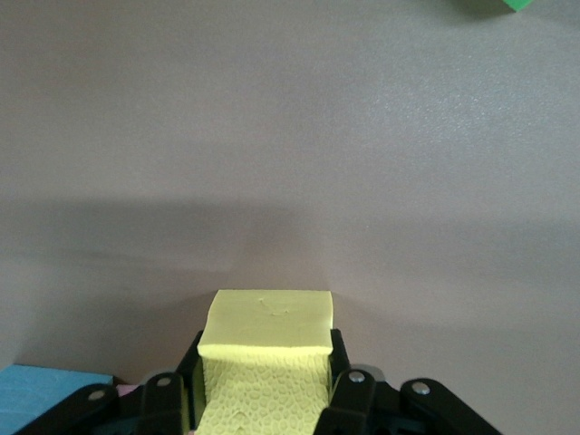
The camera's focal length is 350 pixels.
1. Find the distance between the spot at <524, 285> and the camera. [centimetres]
Around 18.4 centimetres.
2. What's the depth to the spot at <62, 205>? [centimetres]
18.4 centimetres or so.
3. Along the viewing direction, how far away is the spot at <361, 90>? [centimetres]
I'd say 17.2 centimetres.
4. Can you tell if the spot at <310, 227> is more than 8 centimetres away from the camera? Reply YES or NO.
YES
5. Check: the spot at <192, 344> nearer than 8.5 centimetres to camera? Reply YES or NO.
NO
